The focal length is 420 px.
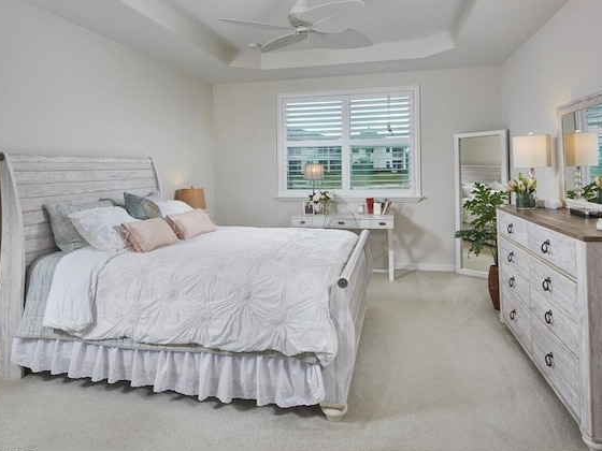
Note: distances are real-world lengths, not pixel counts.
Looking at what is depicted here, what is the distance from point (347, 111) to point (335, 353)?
410cm

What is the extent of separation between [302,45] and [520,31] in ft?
7.09

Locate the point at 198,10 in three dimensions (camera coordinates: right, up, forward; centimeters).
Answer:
(-91, 192, 371)

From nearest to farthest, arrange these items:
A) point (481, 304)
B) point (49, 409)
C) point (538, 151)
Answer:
1. point (49, 409)
2. point (538, 151)
3. point (481, 304)

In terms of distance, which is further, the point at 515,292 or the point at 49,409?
the point at 515,292

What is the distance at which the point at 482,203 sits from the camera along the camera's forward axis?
13.9 ft

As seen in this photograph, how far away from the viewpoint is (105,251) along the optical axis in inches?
109

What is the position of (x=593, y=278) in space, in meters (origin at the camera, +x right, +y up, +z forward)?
(1.25, -0.23, 1.84)

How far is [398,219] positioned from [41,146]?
4054 millimetres

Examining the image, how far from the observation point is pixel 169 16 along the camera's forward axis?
3623 millimetres

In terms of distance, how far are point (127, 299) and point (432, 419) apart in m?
1.78

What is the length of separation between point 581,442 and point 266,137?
4.78m

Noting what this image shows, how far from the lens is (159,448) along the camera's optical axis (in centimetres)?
198

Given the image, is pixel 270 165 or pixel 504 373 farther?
pixel 270 165

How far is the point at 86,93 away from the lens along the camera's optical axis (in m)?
3.54

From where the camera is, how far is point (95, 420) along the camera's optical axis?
2.20m

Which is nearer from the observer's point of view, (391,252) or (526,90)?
(526,90)

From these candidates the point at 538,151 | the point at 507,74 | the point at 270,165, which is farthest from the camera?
the point at 270,165

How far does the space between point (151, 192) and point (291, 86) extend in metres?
2.57

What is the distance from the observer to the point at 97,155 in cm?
366

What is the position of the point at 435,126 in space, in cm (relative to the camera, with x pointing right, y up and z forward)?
(171, 126, 536)

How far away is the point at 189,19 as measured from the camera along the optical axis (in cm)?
390

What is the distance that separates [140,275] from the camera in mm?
2455
